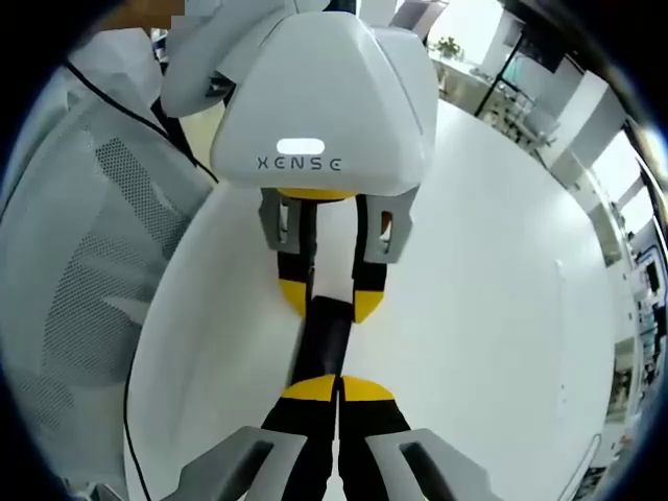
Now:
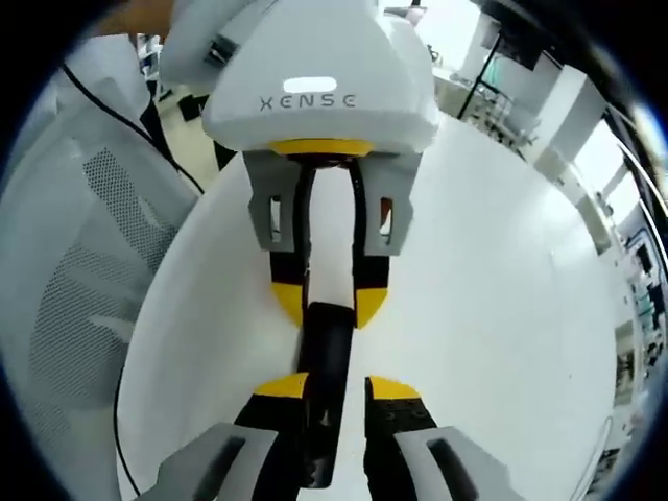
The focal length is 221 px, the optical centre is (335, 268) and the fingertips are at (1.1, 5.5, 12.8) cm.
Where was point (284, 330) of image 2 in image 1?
[288, 319]
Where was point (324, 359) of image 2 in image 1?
[323, 349]
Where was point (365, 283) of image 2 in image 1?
[363, 286]
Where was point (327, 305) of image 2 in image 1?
[328, 299]
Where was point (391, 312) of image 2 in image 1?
[389, 309]
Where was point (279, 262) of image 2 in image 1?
[285, 261]
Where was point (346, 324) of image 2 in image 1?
[345, 318]
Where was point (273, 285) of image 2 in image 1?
[280, 280]
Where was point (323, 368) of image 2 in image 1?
[321, 358]
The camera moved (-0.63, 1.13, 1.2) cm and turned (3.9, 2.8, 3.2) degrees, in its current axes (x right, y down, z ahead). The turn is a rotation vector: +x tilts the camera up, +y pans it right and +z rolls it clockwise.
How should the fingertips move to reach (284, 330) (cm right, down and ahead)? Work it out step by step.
In image 1: (288, 319)
Lens distortion: small
Without the rotation = (288, 319) rotated by (-3.9, -2.8, -3.2) degrees = (279, 339)
Shift in y = 339 - 330 = 9 px, too small to triangulate
Depth by eye ≈ 17.2 cm
Right of the camera ≈ -4.1 cm
Down from the camera ≈ 5.0 cm
Offset = (right, down, depth) - fingertips = (-4.1, 5.0, 17.2) - (1.1, 5.5, 12.8) = (-5.2, -0.5, 4.4) cm
Between the fingers? no
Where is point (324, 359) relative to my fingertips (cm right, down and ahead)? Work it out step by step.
In image 1: (323, 349)
Lens distortion: too large to triangulate
Depth by eye ≈ 14.6 cm
Right of the camera ≈ -0.8 cm
Down from the camera ≈ 6.4 cm
Offset = (right, down, depth) - fingertips = (-0.8, 6.4, 14.6) - (1.1, 5.5, 12.8) = (-1.9, 0.9, 1.8) cm
Between the fingers? no
